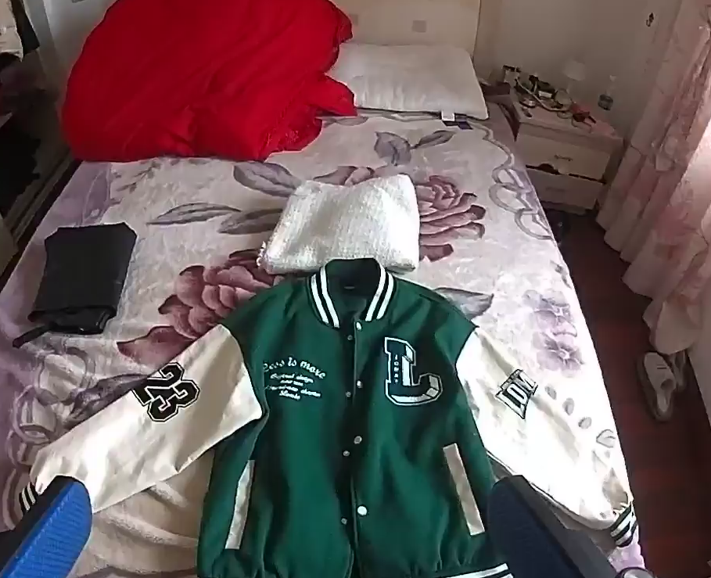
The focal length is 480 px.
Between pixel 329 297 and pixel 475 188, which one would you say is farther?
pixel 475 188

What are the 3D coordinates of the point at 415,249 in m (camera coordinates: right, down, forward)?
(0.137, -0.089, 1.080)

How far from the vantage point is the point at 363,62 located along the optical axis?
1.633m

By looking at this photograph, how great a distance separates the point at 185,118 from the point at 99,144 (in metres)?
0.303

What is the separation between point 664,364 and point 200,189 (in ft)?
5.236

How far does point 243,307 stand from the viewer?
938 millimetres

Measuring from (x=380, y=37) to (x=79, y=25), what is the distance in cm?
142.5

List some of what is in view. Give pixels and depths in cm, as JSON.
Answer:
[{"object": "nightstand", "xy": [566, 142], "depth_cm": 173.3}, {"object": "green varsity jacket", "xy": [347, 432], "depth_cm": 77.8}, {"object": "red duvet", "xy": [206, 72], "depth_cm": 132.1}, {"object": "bed", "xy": [144, 197], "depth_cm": 122.3}, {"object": "folded black garment", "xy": [81, 275], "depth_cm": 96.6}, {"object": "folded white knit garment", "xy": [347, 236], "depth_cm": 106.2}]

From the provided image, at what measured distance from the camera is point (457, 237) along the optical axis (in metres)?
1.183

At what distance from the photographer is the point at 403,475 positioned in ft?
2.373

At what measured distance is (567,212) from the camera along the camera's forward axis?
1947 mm

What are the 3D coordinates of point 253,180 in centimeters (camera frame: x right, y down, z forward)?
(-27.8, -30.6, 129.3)

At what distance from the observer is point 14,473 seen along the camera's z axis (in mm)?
672

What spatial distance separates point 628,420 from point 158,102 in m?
1.762

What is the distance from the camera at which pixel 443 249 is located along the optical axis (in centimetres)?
114.4

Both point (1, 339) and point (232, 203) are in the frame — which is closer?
point (1, 339)

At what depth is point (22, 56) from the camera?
59.96 inches
